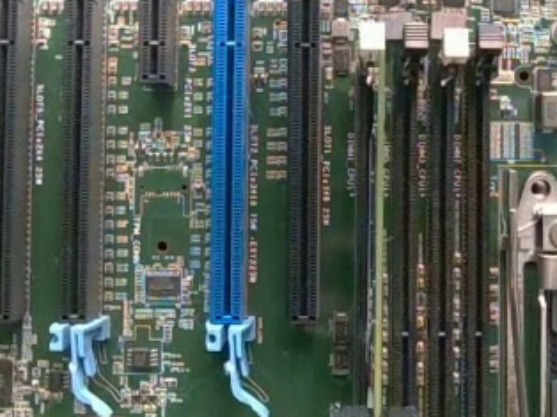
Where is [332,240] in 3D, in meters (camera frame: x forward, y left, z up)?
(0.202, -0.016, -0.009)

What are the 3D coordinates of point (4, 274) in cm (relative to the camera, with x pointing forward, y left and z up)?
(20.1, 7.5, -1.8)

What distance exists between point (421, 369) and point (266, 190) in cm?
6.7

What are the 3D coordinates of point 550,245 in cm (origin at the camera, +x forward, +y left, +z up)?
(19.3, -7.7, -1.1)

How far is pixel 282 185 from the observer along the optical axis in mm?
203

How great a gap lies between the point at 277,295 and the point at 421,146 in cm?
5.9

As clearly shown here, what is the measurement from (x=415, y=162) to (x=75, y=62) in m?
0.100

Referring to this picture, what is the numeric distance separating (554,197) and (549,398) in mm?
57

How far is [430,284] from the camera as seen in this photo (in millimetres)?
198

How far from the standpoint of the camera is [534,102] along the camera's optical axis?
0.197m

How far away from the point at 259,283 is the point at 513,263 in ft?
0.239

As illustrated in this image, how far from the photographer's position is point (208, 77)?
0.667ft

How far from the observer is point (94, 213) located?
204 millimetres

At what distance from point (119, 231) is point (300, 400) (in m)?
0.071

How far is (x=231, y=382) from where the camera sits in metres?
0.192

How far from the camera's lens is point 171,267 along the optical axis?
0.205 m

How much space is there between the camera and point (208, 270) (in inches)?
8.05

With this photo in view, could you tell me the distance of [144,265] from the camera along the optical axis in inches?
8.09
